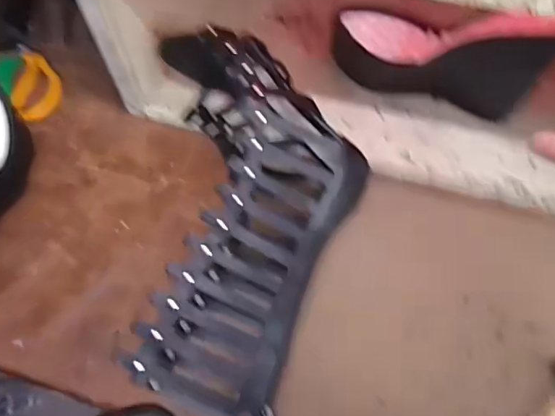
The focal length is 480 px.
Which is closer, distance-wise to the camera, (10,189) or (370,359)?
(370,359)

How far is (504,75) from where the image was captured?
1.636 feet

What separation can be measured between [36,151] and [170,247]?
0.198 metres

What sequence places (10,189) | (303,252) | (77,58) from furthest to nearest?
(77,58), (10,189), (303,252)

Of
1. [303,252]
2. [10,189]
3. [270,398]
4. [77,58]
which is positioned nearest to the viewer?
[270,398]

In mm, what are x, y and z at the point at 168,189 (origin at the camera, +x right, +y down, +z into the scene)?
(-116, -20, 519)

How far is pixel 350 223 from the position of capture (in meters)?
0.477

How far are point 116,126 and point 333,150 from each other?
0.254 metres

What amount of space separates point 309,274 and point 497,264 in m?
0.184

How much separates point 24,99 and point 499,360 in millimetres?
578

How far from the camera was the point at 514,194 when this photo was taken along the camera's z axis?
489 millimetres

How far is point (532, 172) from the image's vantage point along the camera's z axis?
1.631 ft

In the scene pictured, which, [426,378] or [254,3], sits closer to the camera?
[426,378]

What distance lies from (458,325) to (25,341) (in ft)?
1.268

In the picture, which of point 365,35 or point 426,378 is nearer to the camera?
point 426,378

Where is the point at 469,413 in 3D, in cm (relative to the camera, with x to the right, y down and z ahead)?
(15.9, 17.0, 39.3)

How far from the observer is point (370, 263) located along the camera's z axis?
45.9cm

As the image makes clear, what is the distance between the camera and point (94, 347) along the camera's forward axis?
0.436 metres

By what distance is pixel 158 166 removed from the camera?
0.529 meters

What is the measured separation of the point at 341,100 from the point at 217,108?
14.3cm

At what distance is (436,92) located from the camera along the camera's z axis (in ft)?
1.816

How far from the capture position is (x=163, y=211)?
50.5cm

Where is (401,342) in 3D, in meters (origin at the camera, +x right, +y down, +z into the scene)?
(0.111, 0.120, 0.424)
